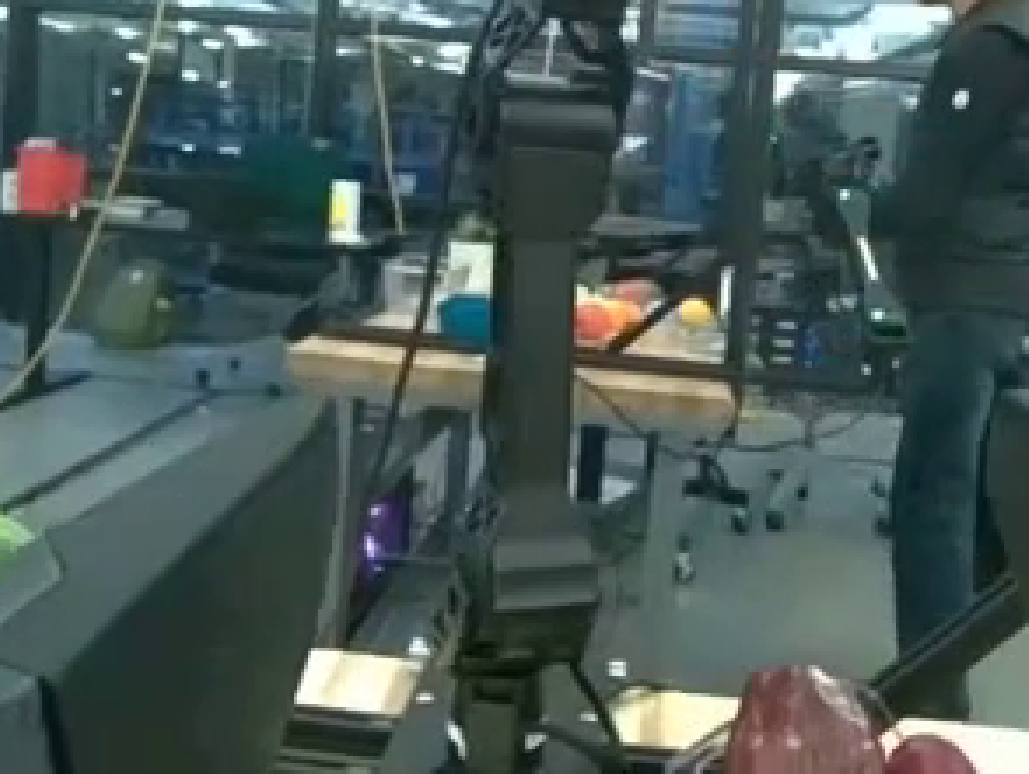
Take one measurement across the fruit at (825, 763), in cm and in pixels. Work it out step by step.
Actual size: about 7.2 cm
Endpoints: (726, 763), (883, 763)
Size in the image = 883 - 726 = 157 px
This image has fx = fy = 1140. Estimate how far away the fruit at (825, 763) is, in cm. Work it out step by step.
Depth = focal length * actual size / size in the image = 1140 * 7.2 / 157 = 52.3 cm
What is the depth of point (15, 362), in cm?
483.0
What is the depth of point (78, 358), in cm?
483.6
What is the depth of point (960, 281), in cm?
201.4
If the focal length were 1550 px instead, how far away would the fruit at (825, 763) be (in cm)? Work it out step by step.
Depth = focal length * actual size / size in the image = 1550 * 7.2 / 157 = 71.1 cm
